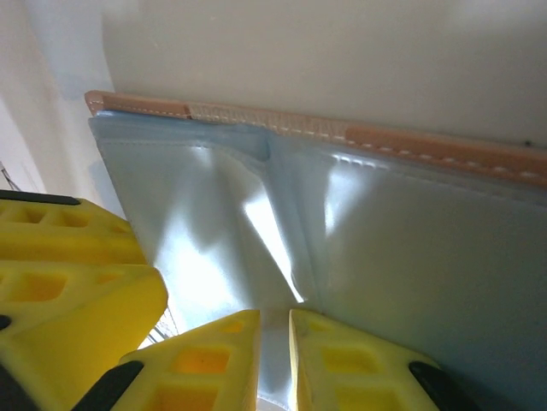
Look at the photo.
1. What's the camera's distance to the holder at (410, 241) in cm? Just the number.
5.7
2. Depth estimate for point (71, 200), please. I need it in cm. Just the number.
12.4
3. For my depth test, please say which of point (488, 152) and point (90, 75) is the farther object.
point (90, 75)
